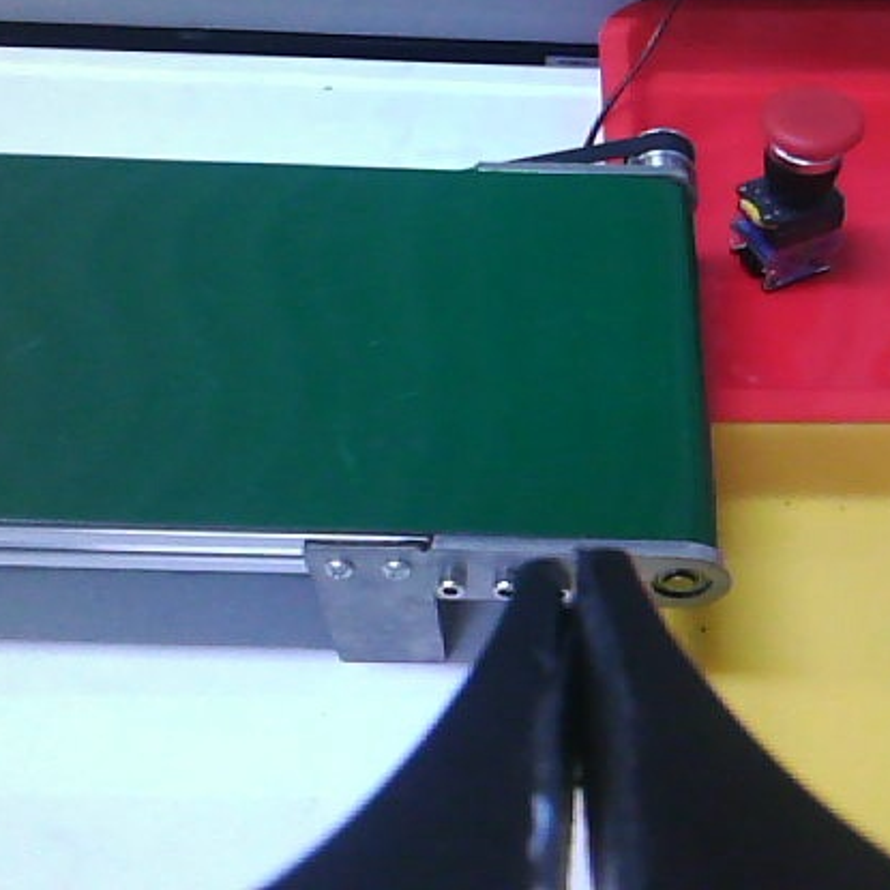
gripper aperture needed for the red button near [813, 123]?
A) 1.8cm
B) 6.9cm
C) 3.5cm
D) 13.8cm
C) 3.5cm
